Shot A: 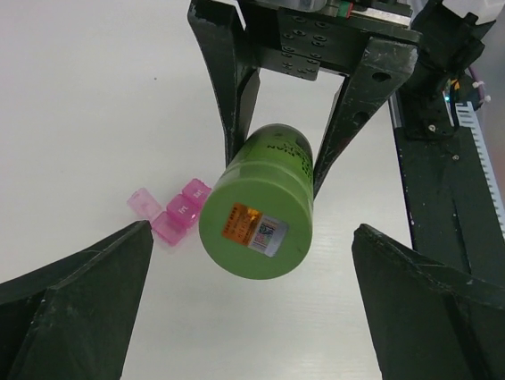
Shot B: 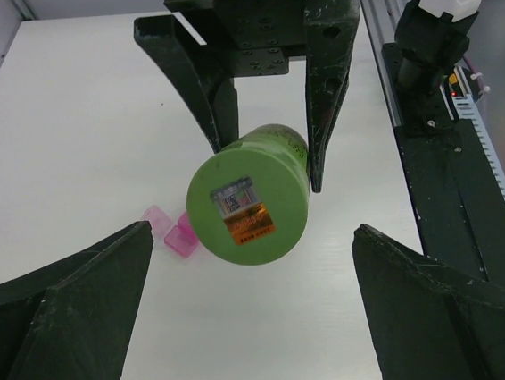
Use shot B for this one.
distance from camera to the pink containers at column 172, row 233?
45.6 centimetres
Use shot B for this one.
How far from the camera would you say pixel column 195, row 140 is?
54.7 centimetres
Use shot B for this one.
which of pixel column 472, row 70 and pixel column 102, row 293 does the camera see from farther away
Pixel column 472, row 70
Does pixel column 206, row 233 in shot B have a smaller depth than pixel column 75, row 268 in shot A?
Nope
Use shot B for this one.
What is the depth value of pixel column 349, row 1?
13.6 centimetres
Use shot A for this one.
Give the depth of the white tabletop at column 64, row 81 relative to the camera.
54.3 centimetres
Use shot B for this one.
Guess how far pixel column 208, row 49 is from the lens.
19.3 centimetres
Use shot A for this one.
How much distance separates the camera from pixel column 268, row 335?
39.2 centimetres
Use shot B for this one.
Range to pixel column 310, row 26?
14.1 centimetres
